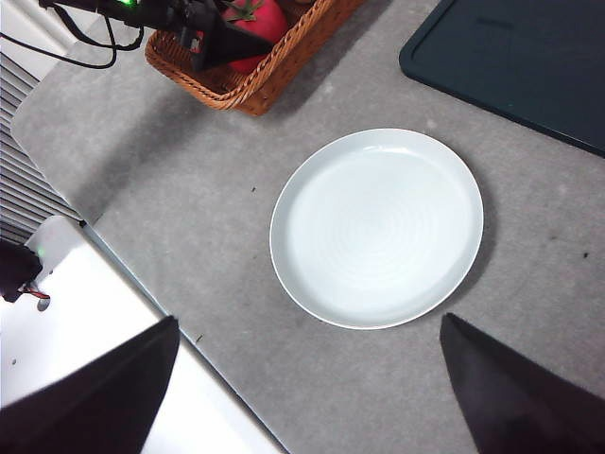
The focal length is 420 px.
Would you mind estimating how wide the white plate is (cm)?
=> 18.4 centimeters
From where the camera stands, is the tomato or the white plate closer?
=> The white plate
